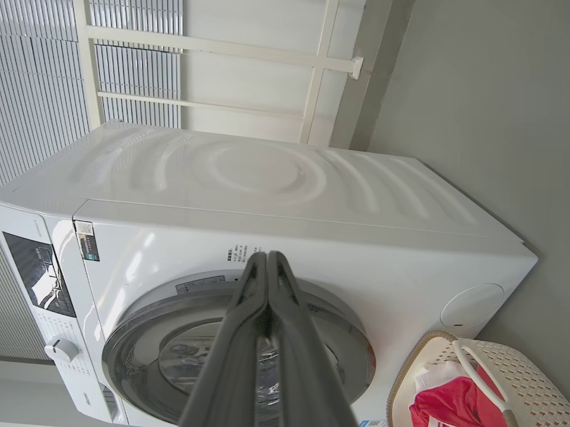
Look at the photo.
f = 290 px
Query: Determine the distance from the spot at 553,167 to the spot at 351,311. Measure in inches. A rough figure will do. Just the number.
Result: 16
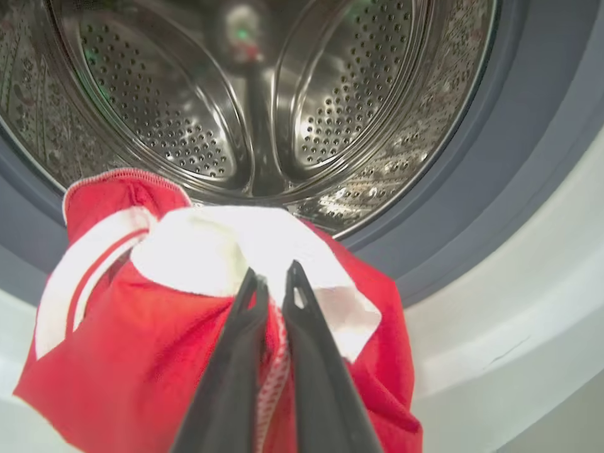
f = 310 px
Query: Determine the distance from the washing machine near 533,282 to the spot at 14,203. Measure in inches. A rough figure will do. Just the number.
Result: 12
